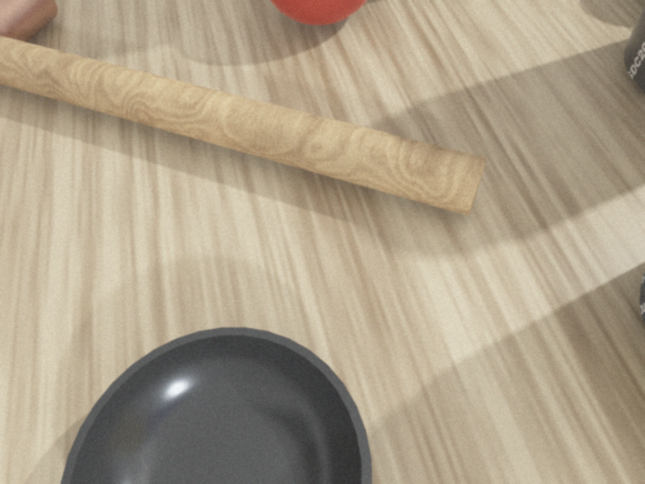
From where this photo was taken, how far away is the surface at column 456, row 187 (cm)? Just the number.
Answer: 21.0
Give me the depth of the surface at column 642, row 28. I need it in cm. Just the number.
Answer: 24.9
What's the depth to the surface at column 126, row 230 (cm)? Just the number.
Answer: 23.5
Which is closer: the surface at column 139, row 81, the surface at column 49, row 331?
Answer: surface at column 49, row 331
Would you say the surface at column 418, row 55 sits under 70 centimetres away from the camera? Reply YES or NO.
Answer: YES
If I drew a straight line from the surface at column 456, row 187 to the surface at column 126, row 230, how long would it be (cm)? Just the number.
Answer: 14.3
